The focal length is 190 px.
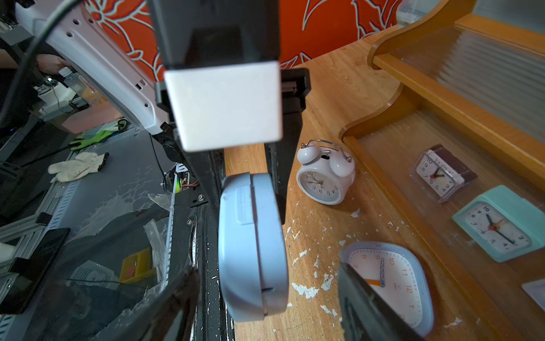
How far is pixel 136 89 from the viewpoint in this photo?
293mm

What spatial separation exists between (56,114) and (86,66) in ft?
3.60

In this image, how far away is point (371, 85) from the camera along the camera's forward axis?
47.8cm

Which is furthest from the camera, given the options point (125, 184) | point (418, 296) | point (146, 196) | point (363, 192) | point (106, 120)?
point (106, 120)

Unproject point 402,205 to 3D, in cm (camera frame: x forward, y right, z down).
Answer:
(28.7, 20.5, 5.4)

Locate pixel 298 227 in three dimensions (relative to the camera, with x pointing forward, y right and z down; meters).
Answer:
(0.331, 0.055, 0.099)

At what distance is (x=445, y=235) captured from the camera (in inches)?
10.57

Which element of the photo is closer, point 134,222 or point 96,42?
point 96,42

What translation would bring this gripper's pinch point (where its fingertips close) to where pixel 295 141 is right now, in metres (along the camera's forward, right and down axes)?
(0.046, 0.021, -0.068)

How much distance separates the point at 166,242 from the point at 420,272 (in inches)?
16.46

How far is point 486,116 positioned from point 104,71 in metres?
0.45

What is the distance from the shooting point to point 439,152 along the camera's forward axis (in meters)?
0.26

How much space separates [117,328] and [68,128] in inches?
31.78

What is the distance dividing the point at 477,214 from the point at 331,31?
612 mm

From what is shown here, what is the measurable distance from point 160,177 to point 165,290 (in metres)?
0.49

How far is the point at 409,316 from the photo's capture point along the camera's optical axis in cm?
21.6

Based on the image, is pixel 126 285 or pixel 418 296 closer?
pixel 418 296

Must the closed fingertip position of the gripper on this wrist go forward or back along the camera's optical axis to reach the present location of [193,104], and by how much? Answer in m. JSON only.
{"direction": "back", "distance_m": 0.030}

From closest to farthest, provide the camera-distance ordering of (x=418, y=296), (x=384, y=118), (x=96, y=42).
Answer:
1. (x=418, y=296)
2. (x=96, y=42)
3. (x=384, y=118)

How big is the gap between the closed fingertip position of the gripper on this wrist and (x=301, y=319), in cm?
22.5

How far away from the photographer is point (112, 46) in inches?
10.57

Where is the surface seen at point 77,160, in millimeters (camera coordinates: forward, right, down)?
(626, -623, -16)

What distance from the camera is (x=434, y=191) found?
0.28 metres

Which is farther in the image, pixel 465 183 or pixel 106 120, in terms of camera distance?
pixel 106 120

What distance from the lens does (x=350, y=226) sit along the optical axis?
1.021 ft

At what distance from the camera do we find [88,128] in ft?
2.40

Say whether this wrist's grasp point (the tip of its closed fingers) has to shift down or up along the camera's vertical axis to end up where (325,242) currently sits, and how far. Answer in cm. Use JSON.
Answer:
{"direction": "down", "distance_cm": 6.3}
